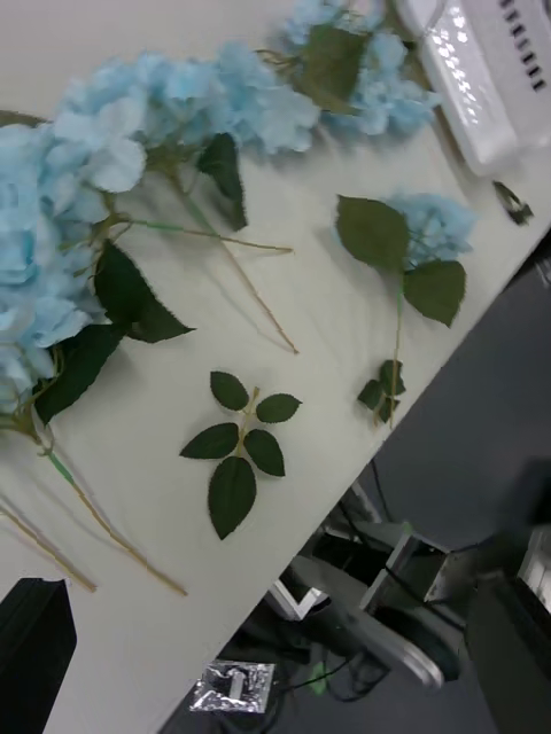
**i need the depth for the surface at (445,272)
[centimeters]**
56.4 centimetres or so.

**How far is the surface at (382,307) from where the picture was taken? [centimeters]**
The surface at (382,307) sits about 59.1 centimetres away.

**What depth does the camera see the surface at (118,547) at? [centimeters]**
Its depth is about 36.5 centimetres.

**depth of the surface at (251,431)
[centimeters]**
Maybe 44.2 centimetres.

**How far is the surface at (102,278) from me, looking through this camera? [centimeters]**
Somewhere near 34.9 centimetres.

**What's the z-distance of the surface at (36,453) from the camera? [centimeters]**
It's about 33.9 centimetres away.

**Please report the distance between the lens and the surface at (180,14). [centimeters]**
Depth: 46.8 centimetres.

